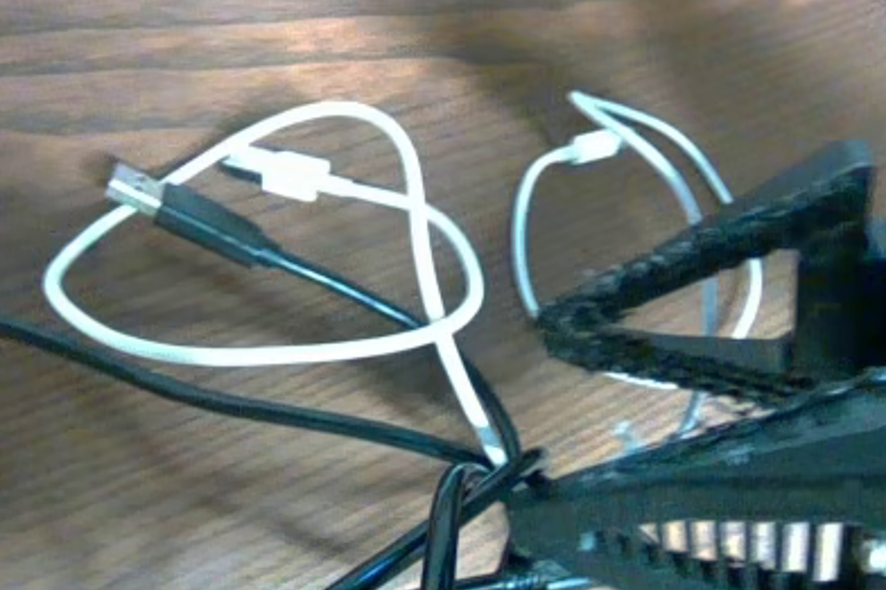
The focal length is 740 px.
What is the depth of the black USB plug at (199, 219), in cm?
18.4
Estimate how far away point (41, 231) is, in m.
0.184
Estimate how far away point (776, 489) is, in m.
0.105
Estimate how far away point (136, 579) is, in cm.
17.9
